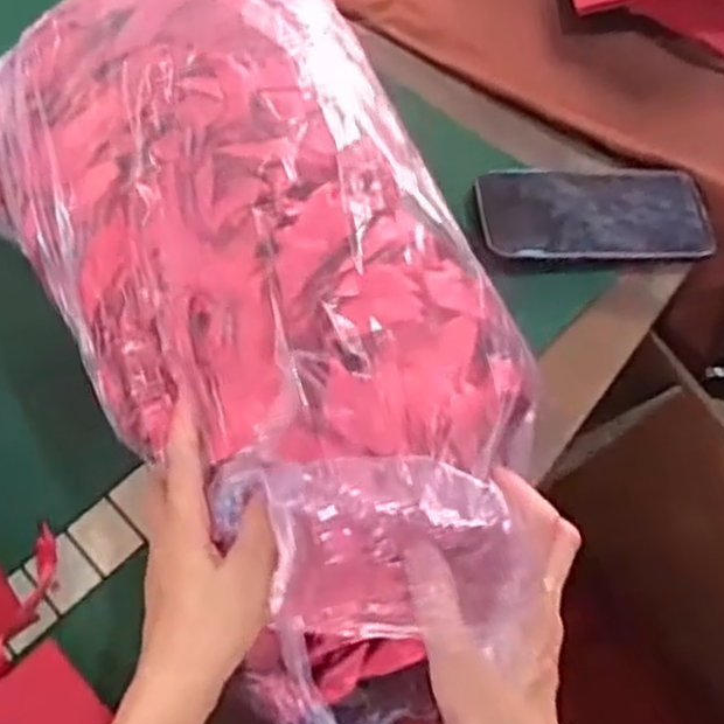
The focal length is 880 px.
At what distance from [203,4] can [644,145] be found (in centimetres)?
35.3

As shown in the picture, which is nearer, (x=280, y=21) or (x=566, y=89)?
(x=280, y=21)

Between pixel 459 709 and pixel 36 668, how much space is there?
0.723 feet

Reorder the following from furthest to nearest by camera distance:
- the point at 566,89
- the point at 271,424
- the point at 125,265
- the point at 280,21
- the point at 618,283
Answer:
the point at 566,89
the point at 618,283
the point at 280,21
the point at 125,265
the point at 271,424

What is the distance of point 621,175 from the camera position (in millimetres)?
656

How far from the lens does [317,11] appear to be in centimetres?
56.8

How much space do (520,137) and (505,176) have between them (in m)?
0.06

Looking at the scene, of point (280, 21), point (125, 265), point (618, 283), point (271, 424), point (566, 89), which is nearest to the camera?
point (271, 424)

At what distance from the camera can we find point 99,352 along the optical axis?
489 millimetres

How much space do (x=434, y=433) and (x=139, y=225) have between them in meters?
0.20

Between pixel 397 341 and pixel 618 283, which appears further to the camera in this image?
pixel 618 283

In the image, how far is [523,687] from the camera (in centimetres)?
43.6

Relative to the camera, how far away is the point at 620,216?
24.71 inches

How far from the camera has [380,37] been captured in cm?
70.9

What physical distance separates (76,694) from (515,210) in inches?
16.20

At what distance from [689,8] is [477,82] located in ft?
0.64

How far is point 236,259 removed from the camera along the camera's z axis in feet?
1.54

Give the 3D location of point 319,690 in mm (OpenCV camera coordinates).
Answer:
(-22, 156, 438)

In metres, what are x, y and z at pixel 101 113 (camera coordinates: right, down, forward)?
(-0.155, -0.147, 0.503)

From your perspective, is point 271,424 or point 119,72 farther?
point 119,72

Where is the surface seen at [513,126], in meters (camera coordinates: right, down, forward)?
(0.115, -0.182, 0.676)

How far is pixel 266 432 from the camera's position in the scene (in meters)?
0.44

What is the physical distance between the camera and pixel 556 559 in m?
0.47
